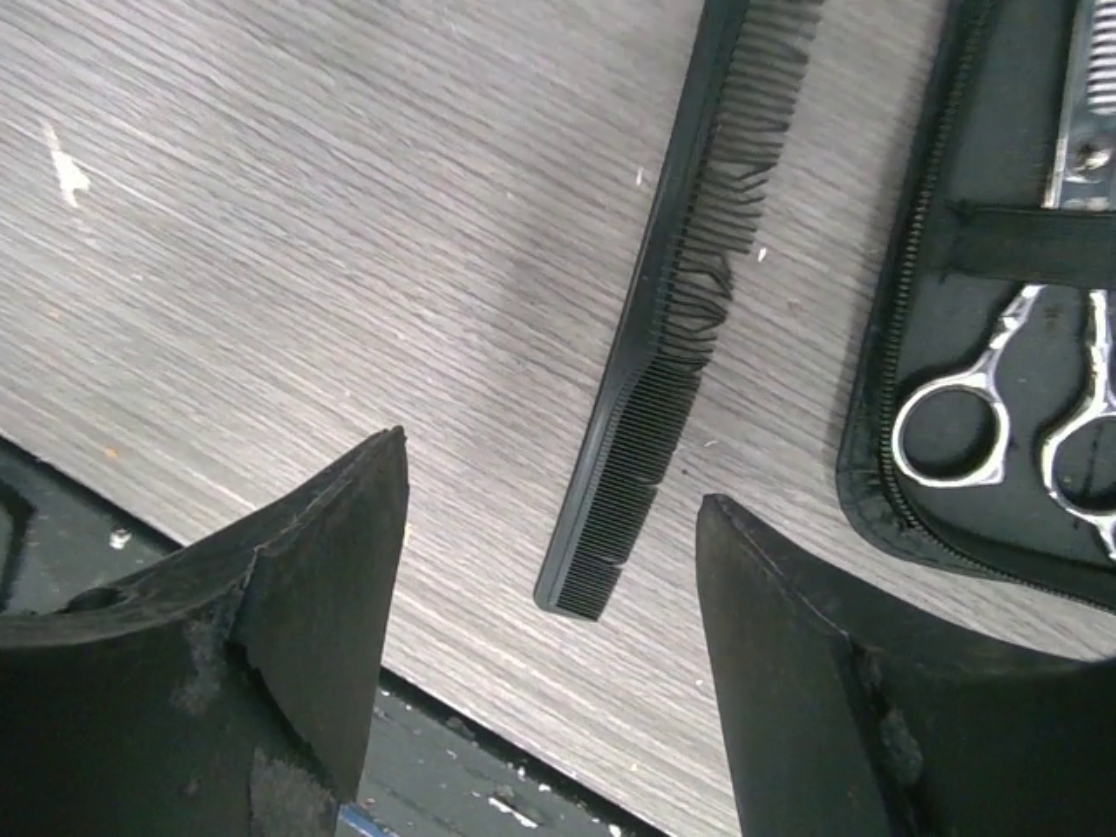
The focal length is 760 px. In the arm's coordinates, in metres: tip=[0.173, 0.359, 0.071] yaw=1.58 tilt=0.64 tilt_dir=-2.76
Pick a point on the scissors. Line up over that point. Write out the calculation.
Scissors: pixel (1090, 166)
Going straight down, the gripper lands at: (601, 425)
Offset right in the image ≈ 0.100 m
Offset up in the image ≈ 0.066 m
Image right, in the arm's axes = (cos(yaw), sin(yaw)) = (cos(1.58), sin(1.58)) = (-0.009, 1.000)
Image up, in the arm's axes = (-sin(yaw), cos(yaw)) = (-1.000, -0.009)
Move = offset right · image right + offset up · image up = 0.100 · (-0.009, 1.000) + 0.066 · (-1.000, -0.009) = (-0.067, 0.099) m
Target = tip + move = (0.173, 0.359) + (-0.067, 0.099) = (0.106, 0.458) m
Distance to move = √((-0.067)² + 0.099²) = 0.120 m
Lined up already (within 0.02 m)? 0.120 ≥ 0.02, so no
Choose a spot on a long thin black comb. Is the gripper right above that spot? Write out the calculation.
Long thin black comb: pixel (747, 65)
Going straight down, the gripper lands at: (601, 425)
Offset right in the image ≈ 0.032 m
Offset up in the image ≈ 0.088 m
Image right, in the arm's axes = (cos(yaw), sin(yaw)) = (cos(1.58), sin(1.58)) = (-0.009, 1.000)
Image up, in the arm's axes = (-sin(yaw), cos(yaw)) = (-1.000, -0.009)
Move = offset right · image right + offset up · image up = 0.032 · (-0.009, 1.000) + 0.088 · (-1.000, -0.009) = (-0.088, 0.031) m
Target = tip + move = (0.173, 0.359) + (-0.088, 0.031) = (0.085, 0.390) m
Distance to move = √((-0.088)² + 0.031²) = 0.093 m
Lined up (within 0.02 m)? 0.093 ≥ 0.02, so no
